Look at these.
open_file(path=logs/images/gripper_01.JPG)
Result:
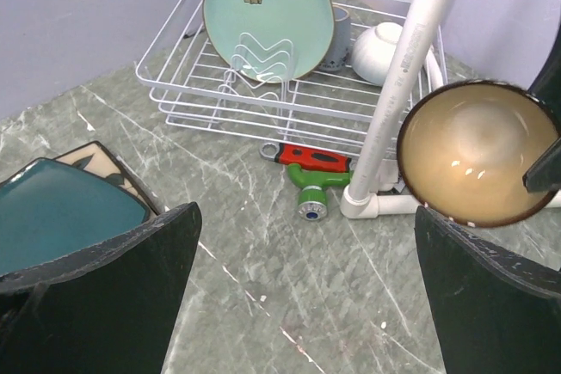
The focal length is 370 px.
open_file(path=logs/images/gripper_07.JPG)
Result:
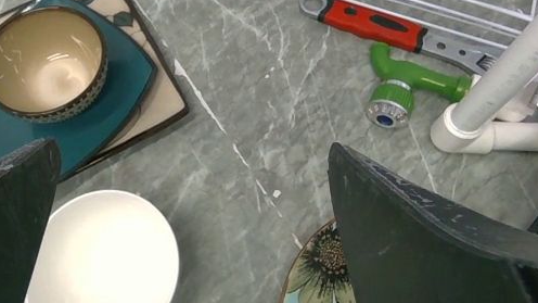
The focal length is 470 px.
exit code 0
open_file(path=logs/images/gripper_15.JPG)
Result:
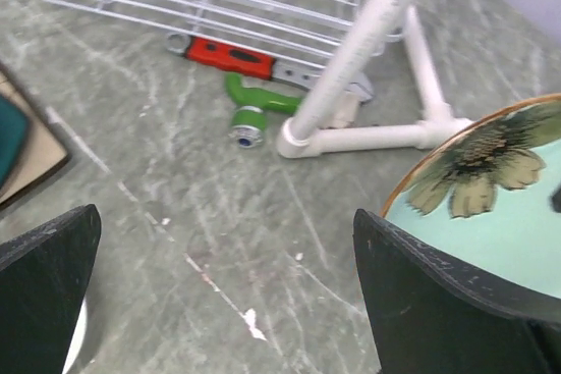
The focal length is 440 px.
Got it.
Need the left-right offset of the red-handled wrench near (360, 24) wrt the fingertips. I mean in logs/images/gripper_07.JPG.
Right by 15.7 centimetres.
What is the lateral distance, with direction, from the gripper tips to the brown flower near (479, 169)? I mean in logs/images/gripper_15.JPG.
Right by 14.5 centimetres.
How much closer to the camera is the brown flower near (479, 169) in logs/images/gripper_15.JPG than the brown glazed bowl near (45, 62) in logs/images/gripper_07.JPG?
19.4 centimetres.
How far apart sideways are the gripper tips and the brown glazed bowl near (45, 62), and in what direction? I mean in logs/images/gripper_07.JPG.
Left by 15.7 centimetres.
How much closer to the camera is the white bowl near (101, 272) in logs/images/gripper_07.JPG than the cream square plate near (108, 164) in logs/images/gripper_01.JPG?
10.0 centimetres.
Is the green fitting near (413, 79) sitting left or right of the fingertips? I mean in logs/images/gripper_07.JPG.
Right.
